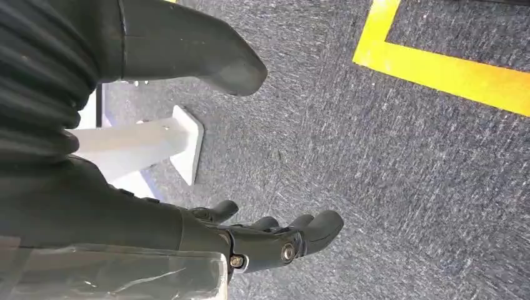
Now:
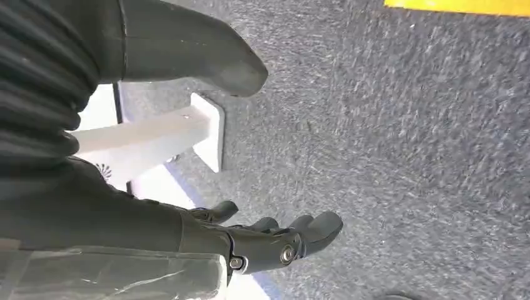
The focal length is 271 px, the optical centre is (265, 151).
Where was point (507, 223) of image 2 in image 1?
[434, 266]
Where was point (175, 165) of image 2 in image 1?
[150, 173]
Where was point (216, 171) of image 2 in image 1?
[189, 184]
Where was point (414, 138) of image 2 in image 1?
[367, 181]
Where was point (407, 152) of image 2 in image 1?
[361, 193]
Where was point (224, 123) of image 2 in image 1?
[202, 139]
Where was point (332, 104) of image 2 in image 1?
[302, 138]
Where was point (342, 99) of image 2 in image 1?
[311, 136]
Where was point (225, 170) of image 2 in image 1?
[198, 184]
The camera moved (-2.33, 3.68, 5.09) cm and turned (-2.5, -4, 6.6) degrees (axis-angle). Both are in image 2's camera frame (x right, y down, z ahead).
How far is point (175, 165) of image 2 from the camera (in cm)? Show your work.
Same point in image 1: (150, 173)
Lens distortion: small
With the camera's turn undone = (150, 173) rotated by (2.5, 4, -6.6) degrees = (175, 172)
Disparity in y = 172 − 165 = 7 px, too small to triangulate
Depth ≈ 156.9 cm
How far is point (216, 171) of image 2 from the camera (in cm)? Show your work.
Same point in image 1: (189, 184)
Lens distortion: small
With the camera's turn undone = (189, 184) rotated by (2.5, 4, -6.6) degrees = (213, 179)
Disparity in y = 179 − 171 = 8 px, too small to triangulate
Depth ≈ 119.5 cm
